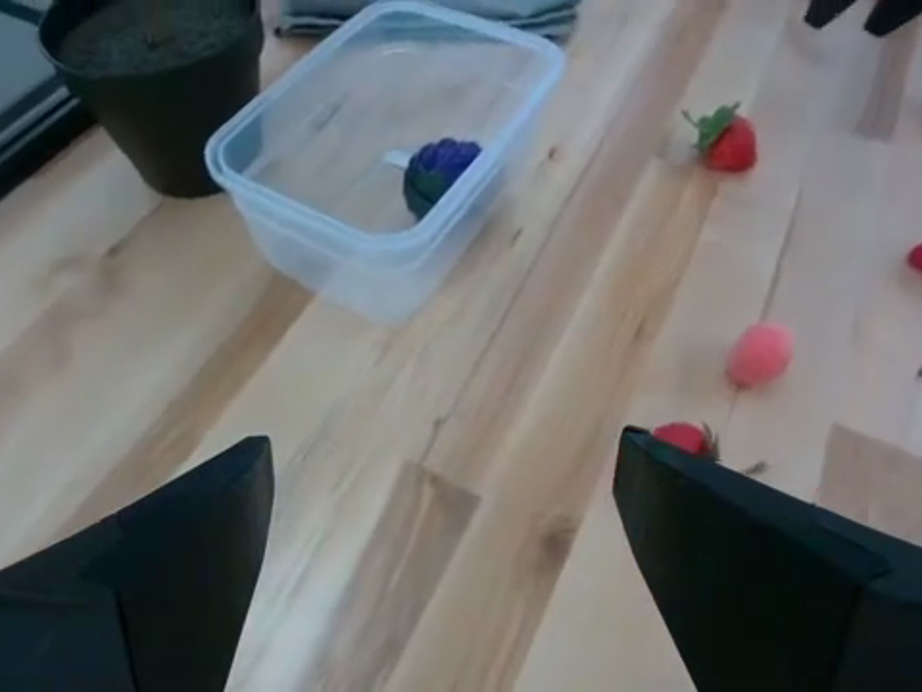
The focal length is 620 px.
How far are the fingers' ends from the tupperware? Use cm. Format: JSON

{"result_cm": 33}

How far must the arm move sideways so the gripper is aligned with the black plant pot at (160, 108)? Use cm. Format: JSON Use signs: + is left.

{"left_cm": 13}

How far left or right, up or down, and forward or back must the fingertips move to reach the red strawberry at (725, 127)? Use cm. Format: JSON Positive means left and up and forward.

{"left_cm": -20, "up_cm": 6, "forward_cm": 31}

